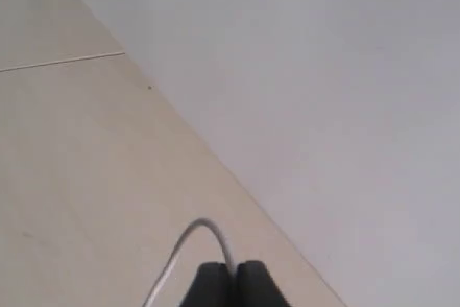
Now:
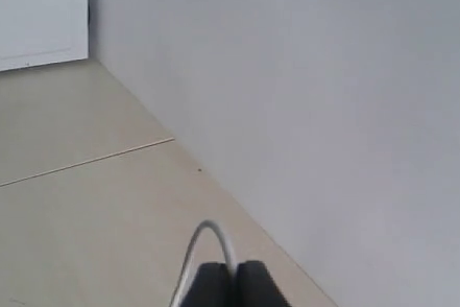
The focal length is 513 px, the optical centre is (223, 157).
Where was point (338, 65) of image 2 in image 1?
out of view
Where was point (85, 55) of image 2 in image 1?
out of view
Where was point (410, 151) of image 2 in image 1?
[370, 74]
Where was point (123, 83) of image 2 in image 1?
out of view
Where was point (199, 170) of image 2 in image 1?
[149, 88]
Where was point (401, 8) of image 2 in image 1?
out of view
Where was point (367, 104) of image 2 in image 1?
[332, 22]
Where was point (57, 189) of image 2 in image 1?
out of view
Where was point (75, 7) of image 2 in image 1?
out of view
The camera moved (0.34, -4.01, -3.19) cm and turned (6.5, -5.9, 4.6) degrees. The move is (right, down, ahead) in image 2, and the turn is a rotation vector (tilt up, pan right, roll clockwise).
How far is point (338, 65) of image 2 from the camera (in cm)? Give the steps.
Same point in image 1: out of view, so can't triangulate
Estimated depth ≈ 70.0 cm
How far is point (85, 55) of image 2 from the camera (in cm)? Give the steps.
Same point in image 1: out of view, so can't triangulate
Estimated depth ≈ 137.1 cm
